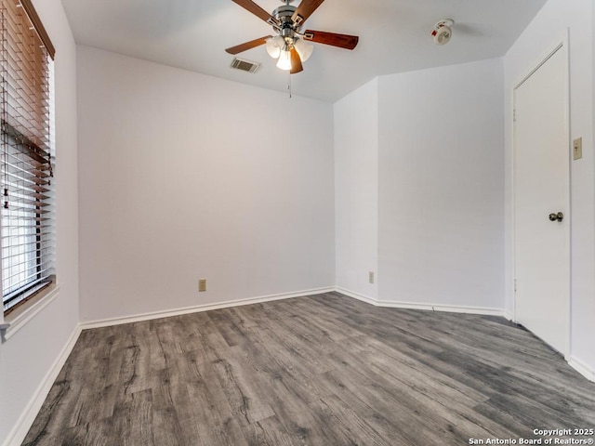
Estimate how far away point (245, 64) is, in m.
2.898
